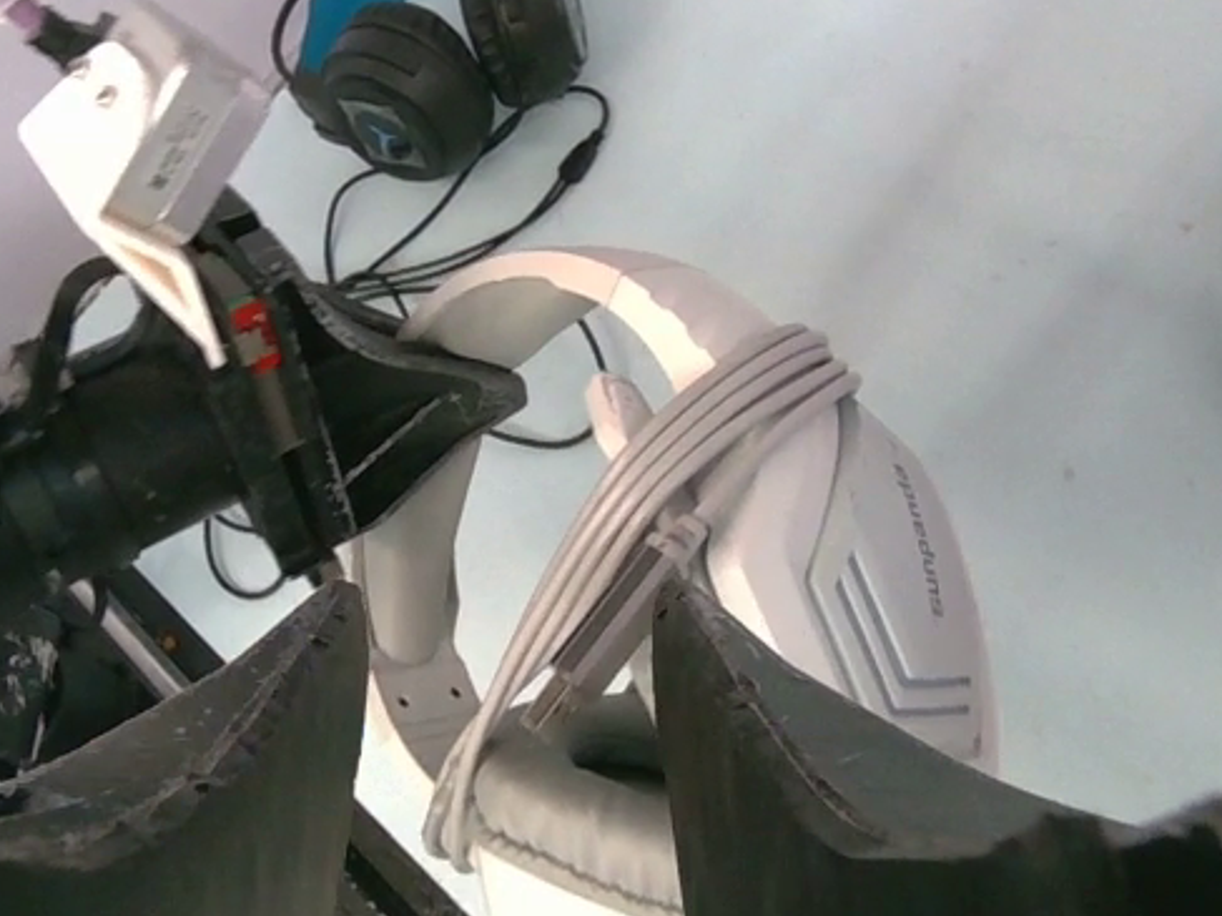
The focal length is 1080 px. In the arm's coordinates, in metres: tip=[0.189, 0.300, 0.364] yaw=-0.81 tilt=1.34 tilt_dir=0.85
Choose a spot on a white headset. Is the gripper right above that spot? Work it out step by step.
White headset: at (831, 563)
Spot straight below the gripper: (804, 854)
Error right in the image ≈ 0.039 m
Error up in the image ≈ 0.034 m
Image right, in the arm's axes = (cos(yaw), sin(yaw)) = (cos(-0.81), sin(-0.81)) = (0.689, -0.724)
Image up, in the arm's axes = (-sin(yaw), cos(yaw)) = (0.724, 0.689)
Move = error right · image right + error up · image up = 0.039 · (0.689, -0.724) + 0.034 · (0.724, 0.689) = (0.051, -0.005) m
Goal = tip + move = (0.189, 0.300) + (0.051, -0.005) = (0.240, 0.295) m
Length of the move = √(0.051² + (-0.005)²) = 0.051 m
Lined up (within 0.02 m)? 0.051 ≥ 0.02, so no
